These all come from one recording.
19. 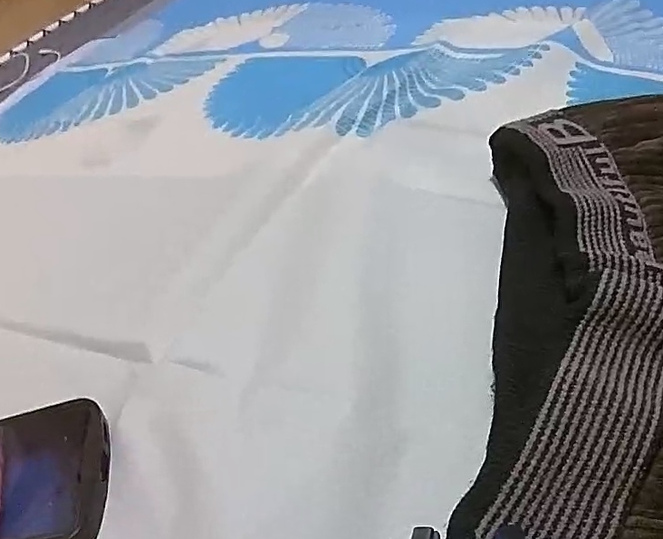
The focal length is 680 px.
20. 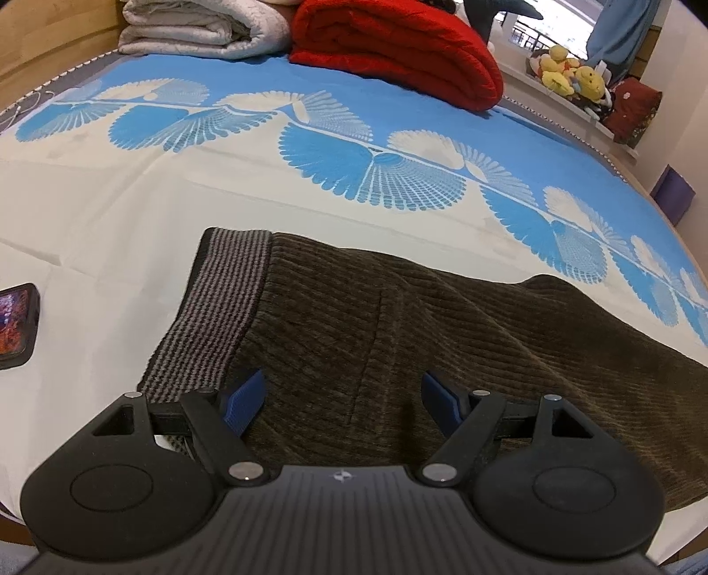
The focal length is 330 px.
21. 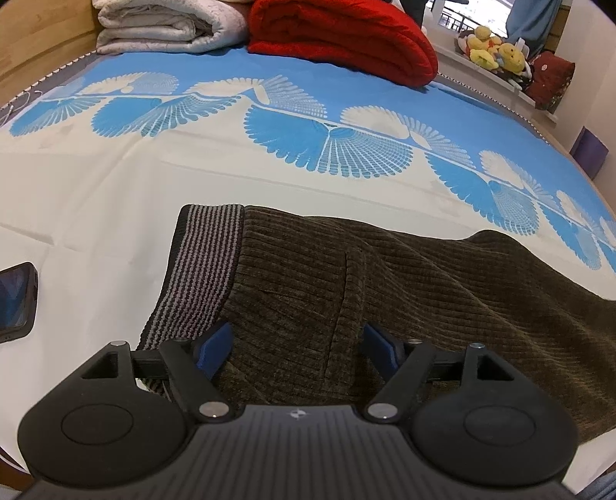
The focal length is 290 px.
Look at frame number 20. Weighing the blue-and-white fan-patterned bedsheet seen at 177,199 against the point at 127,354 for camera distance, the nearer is the point at 127,354.
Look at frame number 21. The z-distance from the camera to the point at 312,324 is one hundred sixty-five millimetres.
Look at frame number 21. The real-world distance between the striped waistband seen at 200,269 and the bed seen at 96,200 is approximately one hundred ninety-six millimetres.
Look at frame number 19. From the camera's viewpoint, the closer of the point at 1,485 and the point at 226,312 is the point at 1,485.
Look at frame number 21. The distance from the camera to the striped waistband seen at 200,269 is one hundred fifty-nine millimetres.
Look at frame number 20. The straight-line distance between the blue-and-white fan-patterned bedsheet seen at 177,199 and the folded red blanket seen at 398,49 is six hundred eighty millimetres.
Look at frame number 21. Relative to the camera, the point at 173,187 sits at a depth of two hundred seventy-five millimetres.
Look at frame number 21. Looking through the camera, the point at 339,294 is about one hundred eighty millimetres away.
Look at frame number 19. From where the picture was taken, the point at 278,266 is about three hundred twenty-nine millimetres away.
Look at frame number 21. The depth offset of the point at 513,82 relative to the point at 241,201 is six hundred ninety-nine millimetres.
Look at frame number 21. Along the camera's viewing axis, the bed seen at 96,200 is two hundred forty-six millimetres out.
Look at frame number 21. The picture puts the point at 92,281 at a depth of one hundred ninety-four millimetres.
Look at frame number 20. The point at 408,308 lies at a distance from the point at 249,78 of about six hundred twenty-four millimetres.
